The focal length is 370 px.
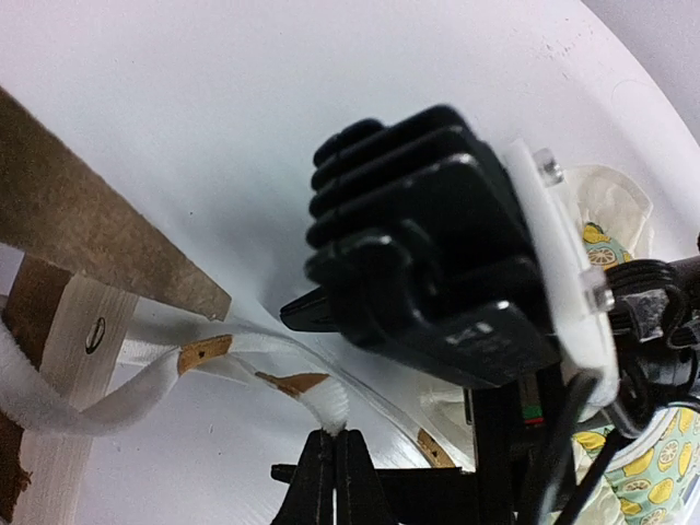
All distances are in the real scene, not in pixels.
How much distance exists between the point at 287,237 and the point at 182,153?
3.08 inches

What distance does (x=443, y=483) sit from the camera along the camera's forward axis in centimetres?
8.6

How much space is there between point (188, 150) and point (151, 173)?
2.5 cm

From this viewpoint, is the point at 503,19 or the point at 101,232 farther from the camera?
the point at 503,19

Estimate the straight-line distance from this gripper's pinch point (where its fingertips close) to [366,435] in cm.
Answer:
9.1

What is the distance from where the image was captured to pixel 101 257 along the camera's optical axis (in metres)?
0.048

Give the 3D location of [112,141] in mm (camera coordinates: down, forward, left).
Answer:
(-68, 187, 136)

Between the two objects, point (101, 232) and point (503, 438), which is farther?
point (503, 438)

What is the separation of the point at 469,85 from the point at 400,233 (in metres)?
0.242

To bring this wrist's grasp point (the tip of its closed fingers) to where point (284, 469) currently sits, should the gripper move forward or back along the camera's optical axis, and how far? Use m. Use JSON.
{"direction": "forward", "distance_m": 0.031}

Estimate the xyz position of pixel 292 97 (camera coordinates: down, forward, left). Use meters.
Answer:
(-0.095, 0.210, 0.028)

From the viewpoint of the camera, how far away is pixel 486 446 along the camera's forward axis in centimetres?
8.6

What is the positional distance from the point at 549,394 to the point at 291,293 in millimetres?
129

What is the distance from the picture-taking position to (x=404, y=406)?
0.596ft

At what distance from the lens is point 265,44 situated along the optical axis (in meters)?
0.217

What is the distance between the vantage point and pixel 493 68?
24.4cm

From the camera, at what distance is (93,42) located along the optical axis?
0.654 feet

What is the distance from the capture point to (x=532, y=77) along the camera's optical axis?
0.251 metres

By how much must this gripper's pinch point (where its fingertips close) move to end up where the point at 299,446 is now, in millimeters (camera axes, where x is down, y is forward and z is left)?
(42, 76, 20)

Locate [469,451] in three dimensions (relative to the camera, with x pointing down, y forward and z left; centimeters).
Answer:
(10.8, 17.9, -7.2)

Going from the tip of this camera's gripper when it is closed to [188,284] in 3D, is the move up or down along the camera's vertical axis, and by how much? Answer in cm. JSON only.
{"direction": "up", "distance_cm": 4.5}

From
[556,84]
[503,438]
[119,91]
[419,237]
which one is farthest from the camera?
[556,84]

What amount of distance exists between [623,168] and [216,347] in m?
0.332

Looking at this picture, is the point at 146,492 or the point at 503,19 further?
the point at 503,19

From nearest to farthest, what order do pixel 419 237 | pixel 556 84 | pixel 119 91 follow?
pixel 419 237
pixel 119 91
pixel 556 84

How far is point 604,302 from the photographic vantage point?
0.138 feet

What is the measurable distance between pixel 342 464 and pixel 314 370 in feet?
0.339
